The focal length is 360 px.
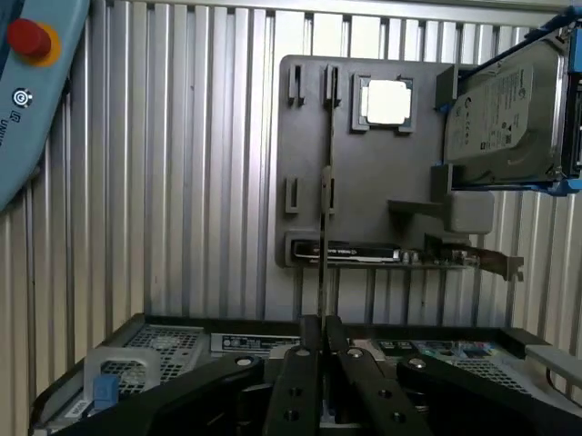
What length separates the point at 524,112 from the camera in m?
0.253

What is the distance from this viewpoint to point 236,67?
36.3cm

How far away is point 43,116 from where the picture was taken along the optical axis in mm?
318

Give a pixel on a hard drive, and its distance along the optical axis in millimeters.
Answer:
(505,113), 272 millimeters

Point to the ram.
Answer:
[325,236]

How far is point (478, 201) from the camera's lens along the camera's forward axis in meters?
0.235

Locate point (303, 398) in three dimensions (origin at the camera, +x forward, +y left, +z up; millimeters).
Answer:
(82, -3, -41)

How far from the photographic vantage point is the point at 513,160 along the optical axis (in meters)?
0.264

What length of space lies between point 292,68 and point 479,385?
0.324 m

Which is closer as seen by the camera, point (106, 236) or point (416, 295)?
point (106, 236)

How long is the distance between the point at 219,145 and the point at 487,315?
1.138 feet

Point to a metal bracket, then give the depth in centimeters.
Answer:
[473,263], 30.3 centimeters

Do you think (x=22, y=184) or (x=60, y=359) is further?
(x=60, y=359)

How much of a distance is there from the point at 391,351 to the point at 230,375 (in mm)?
292

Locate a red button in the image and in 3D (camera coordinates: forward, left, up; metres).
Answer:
[27, 41], at (0.293, 0.217, 0.150)

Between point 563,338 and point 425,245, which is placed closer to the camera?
point 425,245

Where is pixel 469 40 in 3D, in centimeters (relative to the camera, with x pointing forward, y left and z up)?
(37.3, -18.9, 19.2)

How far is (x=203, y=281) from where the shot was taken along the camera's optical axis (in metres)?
0.376

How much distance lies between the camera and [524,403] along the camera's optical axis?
8.1 cm

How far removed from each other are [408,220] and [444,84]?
0.449 feet

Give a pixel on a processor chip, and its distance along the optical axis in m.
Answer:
[386,101], 0.350 m

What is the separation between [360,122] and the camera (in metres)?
0.352
